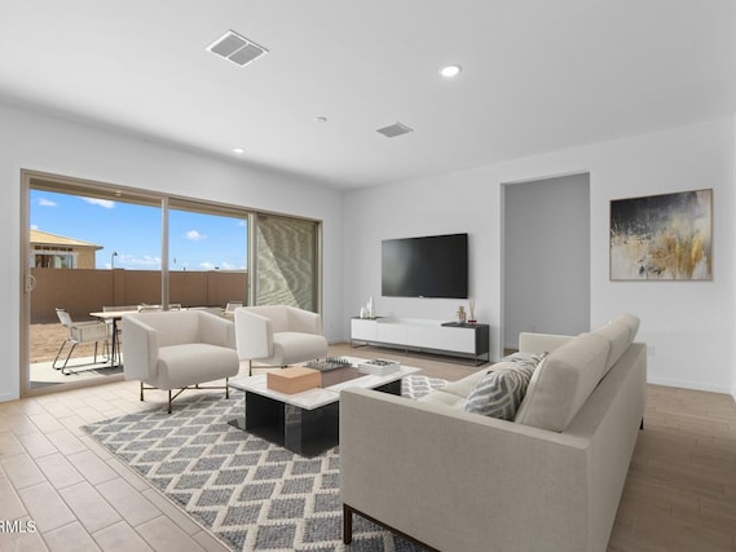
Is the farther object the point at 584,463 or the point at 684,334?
the point at 684,334

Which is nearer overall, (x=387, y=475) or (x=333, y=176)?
(x=387, y=475)

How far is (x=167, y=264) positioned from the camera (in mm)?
4613

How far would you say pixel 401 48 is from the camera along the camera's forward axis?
105 inches

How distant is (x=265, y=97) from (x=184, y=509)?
298cm

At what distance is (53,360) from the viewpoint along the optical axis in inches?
159

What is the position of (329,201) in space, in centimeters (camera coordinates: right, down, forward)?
(-65, -124, 671)

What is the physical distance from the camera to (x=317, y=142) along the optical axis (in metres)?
4.49

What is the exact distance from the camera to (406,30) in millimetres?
2473

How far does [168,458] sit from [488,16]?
3179mm

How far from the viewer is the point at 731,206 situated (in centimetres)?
382

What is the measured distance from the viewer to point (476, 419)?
1292 mm

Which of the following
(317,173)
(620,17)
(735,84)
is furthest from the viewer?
(317,173)

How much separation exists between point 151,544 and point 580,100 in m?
4.11

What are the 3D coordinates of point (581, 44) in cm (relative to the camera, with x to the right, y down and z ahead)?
(136, -148, 264)

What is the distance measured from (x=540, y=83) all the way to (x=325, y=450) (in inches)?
121

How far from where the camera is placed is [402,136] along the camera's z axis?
431 cm

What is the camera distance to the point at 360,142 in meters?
4.50

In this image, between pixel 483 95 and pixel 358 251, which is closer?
pixel 483 95

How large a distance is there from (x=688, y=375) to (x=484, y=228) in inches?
103

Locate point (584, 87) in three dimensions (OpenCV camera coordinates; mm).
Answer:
(1682, -1475, 3224)

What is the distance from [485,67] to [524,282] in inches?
154

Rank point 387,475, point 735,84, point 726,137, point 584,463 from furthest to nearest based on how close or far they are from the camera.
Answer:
point 726,137, point 735,84, point 387,475, point 584,463
